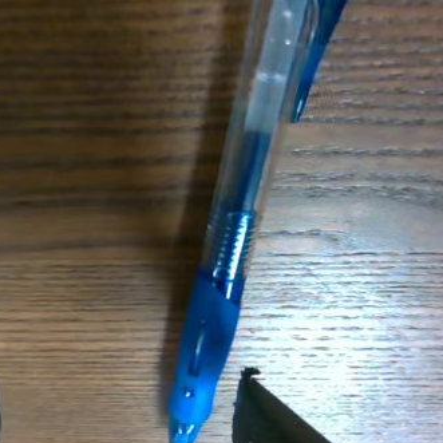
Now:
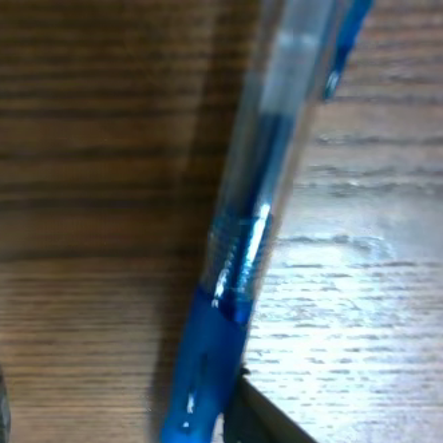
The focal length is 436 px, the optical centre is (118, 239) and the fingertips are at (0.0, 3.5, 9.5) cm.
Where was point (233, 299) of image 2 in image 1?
[227, 278]
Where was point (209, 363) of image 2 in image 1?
[209, 334]
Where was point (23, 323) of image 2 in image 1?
[55, 303]
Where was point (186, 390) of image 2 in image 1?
[190, 359]
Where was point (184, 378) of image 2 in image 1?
[187, 349]
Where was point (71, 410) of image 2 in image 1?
[91, 382]
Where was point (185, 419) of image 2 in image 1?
[189, 385]
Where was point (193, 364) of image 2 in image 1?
[195, 337]
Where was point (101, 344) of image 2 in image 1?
[117, 322]
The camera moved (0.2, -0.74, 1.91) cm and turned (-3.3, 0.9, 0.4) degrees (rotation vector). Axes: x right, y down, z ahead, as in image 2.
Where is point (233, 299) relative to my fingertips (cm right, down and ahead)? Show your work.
Same point in image 1: (227, 278)
Lens distortion: small
With the camera's turn undone = (227, 278) rotated by (3.3, -0.9, -0.4) degrees = (220, 252)
Shift in y = 252 - 299 = -47 px
Pixels from centre = 252 - 239 = 13 px
Depth = (focal length * move down - pixels from centre * move ahead) / shift = (436 * (-0.74) - 13 * 1.91) / (-47) = (-322.64 - 24.83) / (-47) = -347.47 / (-47) = 7.4 cm
Right of the camera = (x - centre x) * depth / focal length = (233 - 118) * 7.4 / 436 = 2.0 cm
Down from the camera = (y - centre y) * depth / focal length = (299 - 239) * 7.4 / 436 = 1.0 cm
From the fingertips = (right, down, depth) - fingertips = (2.0, 1.0, 7.4) - (0.0, 3.5, 9.5) = (2.0, -2.5, -2.1) cm
Is that point where the fingertips would close? no
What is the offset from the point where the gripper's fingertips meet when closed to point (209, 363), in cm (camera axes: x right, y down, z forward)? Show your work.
Same point in image 1: (209, 334)
Lens distortion: small
With the camera's turn undone = (209, 334) rotated by (3.3, -0.9, -0.4) degrees = (202, 307)
Shift in y = 307 - 363 = -56 px
Pixels from centre = 307 - 239 = 68 px
Depth = (focal length * move down - pixels from centre * move ahead) / shift = (436 * (-0.74) - 68 * 1.91) / (-56) = (-322.64 - 129.88) / (-56) = -452.52 / (-56) = 8.1 cm
Right of the camera = (x - centre x) * depth / focal length = (209 - 118) * 8.1 / 436 = 1.7 cm
Down from the camera = (y - centre y) * depth / focal length = (363 - 239) * 8.1 / 436 = 2.3 cm
From the fingertips = (right, down, depth) - fingertips = (1.7, 2.3, 8.1) - (0.0, 3.5, 9.5) = (1.7, -1.2, -1.4) cm
Is that point where the fingertips would close? maybe
